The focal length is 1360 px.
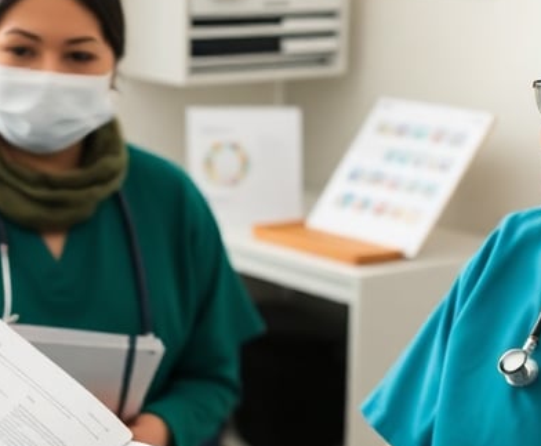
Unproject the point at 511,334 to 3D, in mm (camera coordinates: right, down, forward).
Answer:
(293, 136, 1667)

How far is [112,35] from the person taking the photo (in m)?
1.98

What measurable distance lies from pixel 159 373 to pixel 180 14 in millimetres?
1309

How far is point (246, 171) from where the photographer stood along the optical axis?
3120mm

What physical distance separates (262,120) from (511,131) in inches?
22.2

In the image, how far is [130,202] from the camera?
1997 millimetres

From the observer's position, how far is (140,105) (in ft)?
11.1

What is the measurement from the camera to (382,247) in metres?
2.89

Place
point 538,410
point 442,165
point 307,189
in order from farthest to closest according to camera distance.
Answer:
point 307,189 → point 442,165 → point 538,410

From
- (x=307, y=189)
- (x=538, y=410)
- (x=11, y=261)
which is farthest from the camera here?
(x=307, y=189)

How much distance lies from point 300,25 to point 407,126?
1.31 feet

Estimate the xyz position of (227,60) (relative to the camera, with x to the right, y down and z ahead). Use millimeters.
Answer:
(-104, -386, 3224)

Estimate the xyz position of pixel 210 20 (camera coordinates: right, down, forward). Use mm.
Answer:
(-141, -474, 3177)

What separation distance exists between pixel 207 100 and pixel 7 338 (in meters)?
2.03

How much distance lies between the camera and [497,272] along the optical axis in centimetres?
173

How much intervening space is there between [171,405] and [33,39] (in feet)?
1.83

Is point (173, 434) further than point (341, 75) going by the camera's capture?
No

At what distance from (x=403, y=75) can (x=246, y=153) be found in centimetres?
47

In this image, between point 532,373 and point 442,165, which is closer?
point 532,373

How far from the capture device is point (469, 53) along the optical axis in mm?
3130

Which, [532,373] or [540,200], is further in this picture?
[540,200]

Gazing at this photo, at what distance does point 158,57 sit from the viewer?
10.5 feet

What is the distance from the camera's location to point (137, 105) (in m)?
3.37
